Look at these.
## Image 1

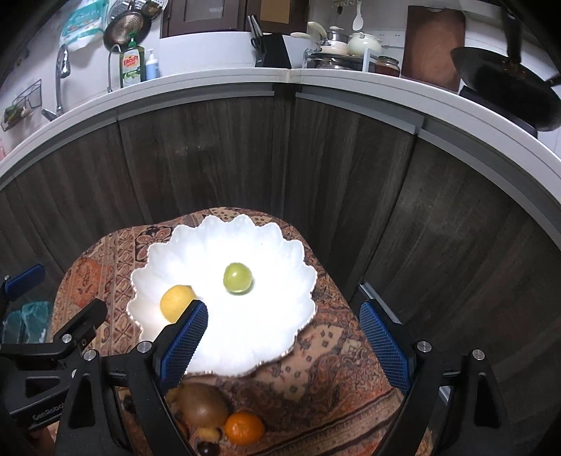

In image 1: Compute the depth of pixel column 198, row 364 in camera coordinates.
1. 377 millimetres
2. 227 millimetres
2. 227 millimetres
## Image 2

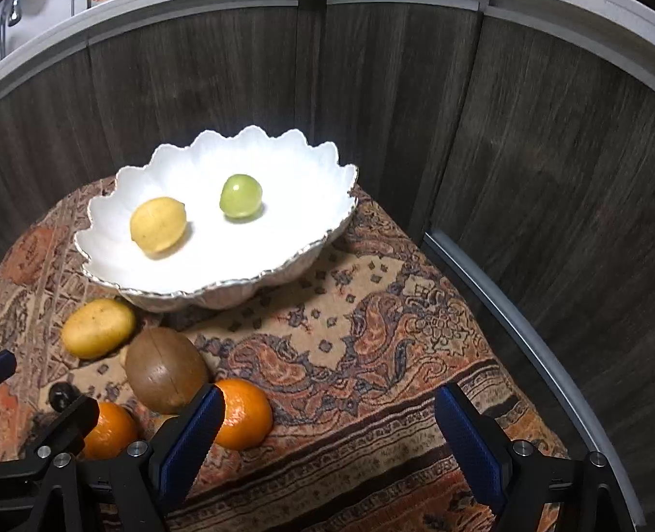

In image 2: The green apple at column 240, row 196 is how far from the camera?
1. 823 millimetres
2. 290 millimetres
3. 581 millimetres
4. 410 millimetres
2. 290 millimetres
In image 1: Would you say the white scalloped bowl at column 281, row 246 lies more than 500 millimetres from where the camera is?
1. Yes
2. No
2. No
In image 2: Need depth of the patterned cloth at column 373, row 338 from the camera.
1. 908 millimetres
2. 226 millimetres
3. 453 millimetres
2. 226 millimetres
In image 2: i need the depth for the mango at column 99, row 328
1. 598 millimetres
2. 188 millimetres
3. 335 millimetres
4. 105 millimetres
2. 188 millimetres
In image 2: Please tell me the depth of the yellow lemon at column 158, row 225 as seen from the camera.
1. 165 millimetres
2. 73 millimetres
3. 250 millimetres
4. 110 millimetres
3. 250 millimetres
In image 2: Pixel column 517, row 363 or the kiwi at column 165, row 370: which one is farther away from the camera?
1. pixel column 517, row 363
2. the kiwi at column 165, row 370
1. pixel column 517, row 363
